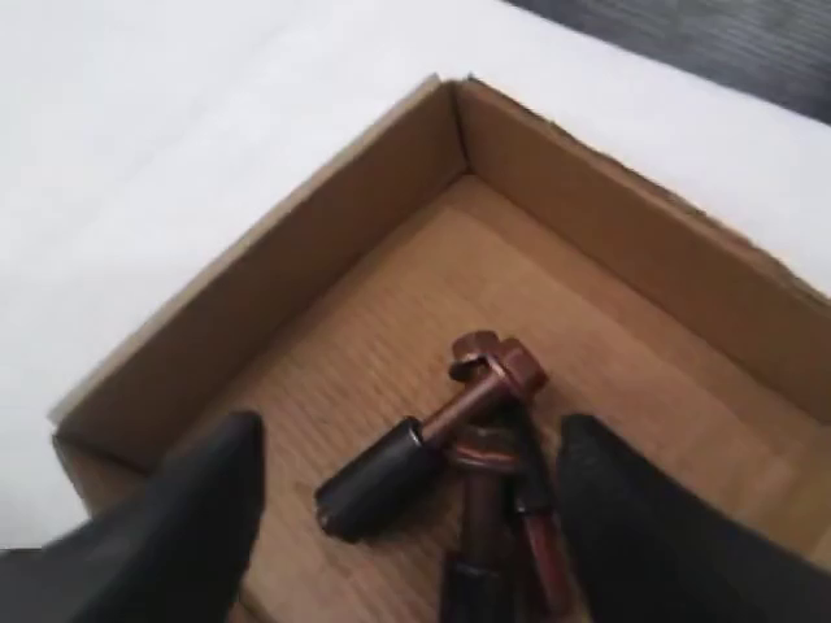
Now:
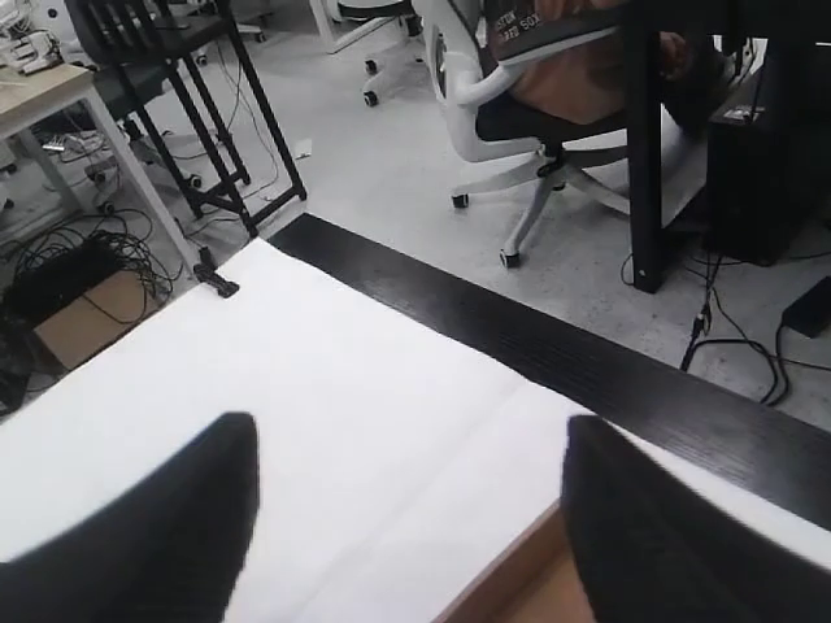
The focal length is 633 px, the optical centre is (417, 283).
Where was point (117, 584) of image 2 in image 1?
on the gripper
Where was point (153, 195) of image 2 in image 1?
out of view
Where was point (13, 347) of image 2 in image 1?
out of view
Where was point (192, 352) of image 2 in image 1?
out of view
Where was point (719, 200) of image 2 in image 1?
out of view
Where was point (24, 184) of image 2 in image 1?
out of view
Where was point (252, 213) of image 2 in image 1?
out of view
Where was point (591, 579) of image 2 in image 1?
on the gripper
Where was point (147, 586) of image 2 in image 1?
on the gripper
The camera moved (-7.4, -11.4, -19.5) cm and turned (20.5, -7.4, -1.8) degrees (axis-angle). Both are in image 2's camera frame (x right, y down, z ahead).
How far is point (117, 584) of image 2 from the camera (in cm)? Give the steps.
In image 1: it moves with the camera, so can't triangulate
Depth: about 6.5 cm
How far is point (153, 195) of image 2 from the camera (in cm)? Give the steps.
In image 1: out of view, so can't triangulate
Depth: about 187.3 cm
